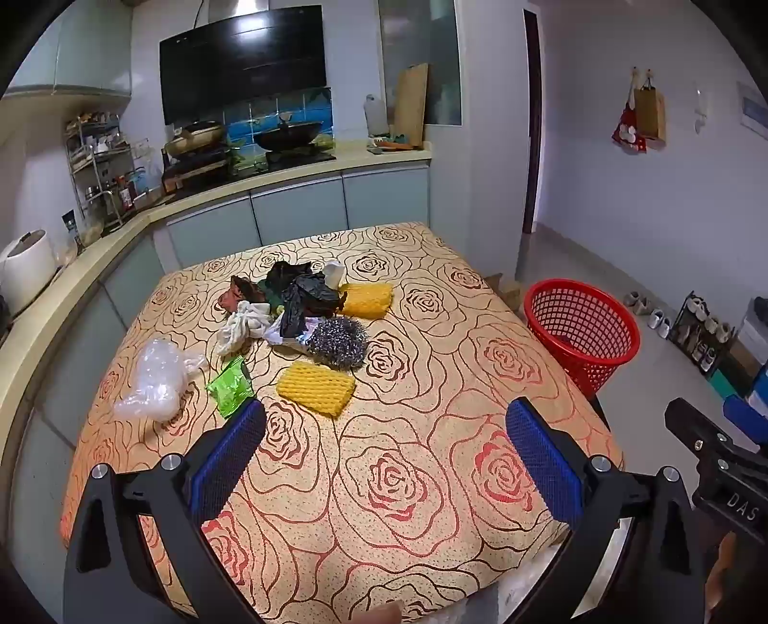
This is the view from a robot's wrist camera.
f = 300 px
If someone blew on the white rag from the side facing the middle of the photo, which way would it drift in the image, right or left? left
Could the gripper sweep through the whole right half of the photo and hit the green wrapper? no
